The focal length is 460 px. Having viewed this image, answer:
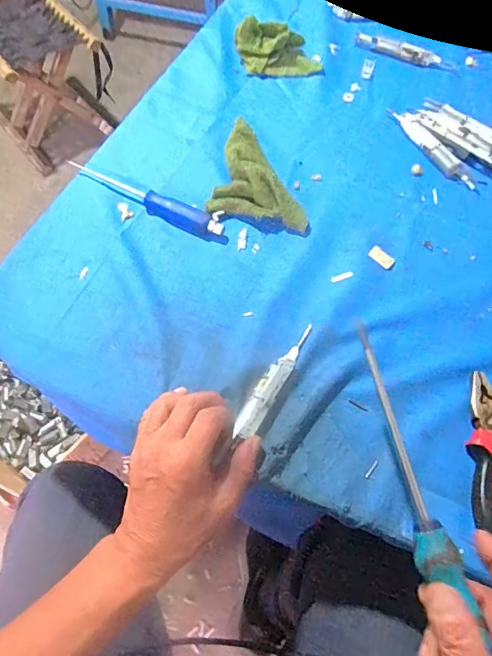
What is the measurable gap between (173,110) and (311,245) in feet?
0.851

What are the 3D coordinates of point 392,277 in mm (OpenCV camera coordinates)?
(150, -51, 473)

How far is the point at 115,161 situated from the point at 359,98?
1.076ft

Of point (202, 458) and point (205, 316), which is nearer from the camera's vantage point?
point (202, 458)

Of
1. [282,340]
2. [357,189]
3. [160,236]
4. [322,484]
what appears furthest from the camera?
[357,189]

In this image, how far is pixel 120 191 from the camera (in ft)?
1.642

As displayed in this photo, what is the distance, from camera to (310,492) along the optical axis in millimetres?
369

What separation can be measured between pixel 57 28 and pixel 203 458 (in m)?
1.365

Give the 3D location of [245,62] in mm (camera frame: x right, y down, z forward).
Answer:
(-1, -360, 626)

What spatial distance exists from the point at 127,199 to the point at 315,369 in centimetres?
27.2

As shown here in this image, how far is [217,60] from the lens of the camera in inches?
24.50

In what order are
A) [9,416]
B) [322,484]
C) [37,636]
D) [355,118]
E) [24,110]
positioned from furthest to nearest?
[24,110] > [9,416] > [355,118] > [322,484] > [37,636]

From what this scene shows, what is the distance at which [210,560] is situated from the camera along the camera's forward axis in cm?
88.9

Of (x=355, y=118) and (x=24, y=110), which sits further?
(x=24, y=110)

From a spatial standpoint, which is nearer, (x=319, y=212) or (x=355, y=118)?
(x=319, y=212)

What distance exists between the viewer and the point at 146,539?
333mm

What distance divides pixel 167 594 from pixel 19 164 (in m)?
1.217

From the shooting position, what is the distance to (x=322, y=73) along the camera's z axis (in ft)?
2.046

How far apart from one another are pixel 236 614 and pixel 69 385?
659 mm

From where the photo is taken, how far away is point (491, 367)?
43.2 cm

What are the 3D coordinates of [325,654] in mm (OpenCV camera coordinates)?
(73, 302, 428)

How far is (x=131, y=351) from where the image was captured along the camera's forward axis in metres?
0.417

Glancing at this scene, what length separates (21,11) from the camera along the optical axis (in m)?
1.246
